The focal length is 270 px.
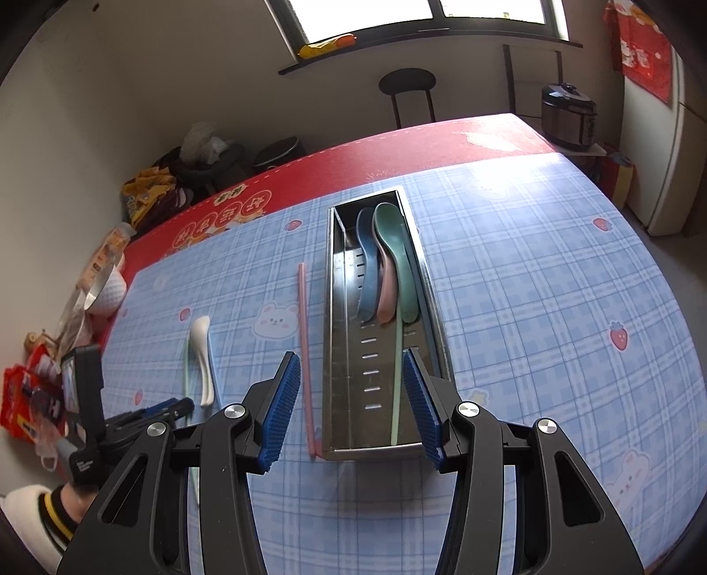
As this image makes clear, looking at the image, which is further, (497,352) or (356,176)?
(356,176)

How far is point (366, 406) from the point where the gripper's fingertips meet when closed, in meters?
0.106

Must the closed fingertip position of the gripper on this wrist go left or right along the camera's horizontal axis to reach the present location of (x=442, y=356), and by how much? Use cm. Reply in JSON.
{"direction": "right", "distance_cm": 6.6}

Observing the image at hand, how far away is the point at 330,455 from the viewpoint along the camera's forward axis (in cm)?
16.4

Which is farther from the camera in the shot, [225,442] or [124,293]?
[124,293]

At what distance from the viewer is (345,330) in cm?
26.6

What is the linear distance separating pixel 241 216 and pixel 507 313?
479 millimetres

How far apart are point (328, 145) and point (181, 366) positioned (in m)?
1.198

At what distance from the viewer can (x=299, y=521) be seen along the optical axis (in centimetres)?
16.9

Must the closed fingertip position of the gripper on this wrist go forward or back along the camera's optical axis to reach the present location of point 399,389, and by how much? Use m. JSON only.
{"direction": "forward", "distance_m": 0.086}

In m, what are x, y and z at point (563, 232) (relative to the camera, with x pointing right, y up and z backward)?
(0.253, 0.072, -0.243)

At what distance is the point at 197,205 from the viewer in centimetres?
64.1

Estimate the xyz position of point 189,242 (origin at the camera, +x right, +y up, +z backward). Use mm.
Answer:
(-349, 112, -522)

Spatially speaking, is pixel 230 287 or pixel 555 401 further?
pixel 230 287

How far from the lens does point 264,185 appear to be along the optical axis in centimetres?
54.8

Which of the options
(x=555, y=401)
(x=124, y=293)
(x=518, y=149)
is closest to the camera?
(x=555, y=401)

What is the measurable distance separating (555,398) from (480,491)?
0.607ft

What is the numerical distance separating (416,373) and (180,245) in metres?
0.613

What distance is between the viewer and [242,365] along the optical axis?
0.933 feet

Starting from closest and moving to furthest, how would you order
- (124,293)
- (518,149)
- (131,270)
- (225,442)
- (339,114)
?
(225,442) < (518,149) < (124,293) < (131,270) < (339,114)

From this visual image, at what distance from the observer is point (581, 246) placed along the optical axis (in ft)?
0.735

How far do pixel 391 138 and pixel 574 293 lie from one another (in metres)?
0.455

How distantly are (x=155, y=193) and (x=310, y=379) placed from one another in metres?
1.047

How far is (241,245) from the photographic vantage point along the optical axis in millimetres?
429

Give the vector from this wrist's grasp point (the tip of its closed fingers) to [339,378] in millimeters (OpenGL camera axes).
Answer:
(-8, -34, -91)

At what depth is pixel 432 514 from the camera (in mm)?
147

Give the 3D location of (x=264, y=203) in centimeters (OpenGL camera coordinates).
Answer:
(-16.1, 17.3, -49.0)
